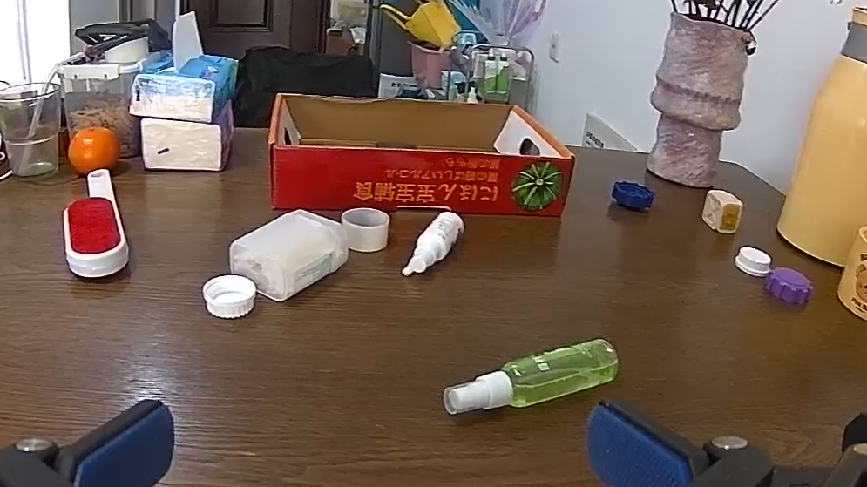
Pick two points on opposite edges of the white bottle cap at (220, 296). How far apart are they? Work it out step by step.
Real size ≈ 4.4 cm
Edge pixels: (202, 296), (256, 296)
Apparent size = 256 − 202 = 54 px
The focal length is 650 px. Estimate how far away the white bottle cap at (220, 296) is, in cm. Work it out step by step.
Distance from the camera = focal length × real size ÷ apparent size = 650 × 4.4 ÷ 54 = 53.0 cm
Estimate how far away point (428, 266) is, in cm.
60.0
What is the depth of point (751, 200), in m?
0.862
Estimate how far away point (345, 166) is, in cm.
67.3
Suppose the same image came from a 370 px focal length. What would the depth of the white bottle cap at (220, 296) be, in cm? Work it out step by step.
Distance from the camera = focal length × real size ÷ apparent size = 370 × 4.4 ÷ 54 = 30.1 cm
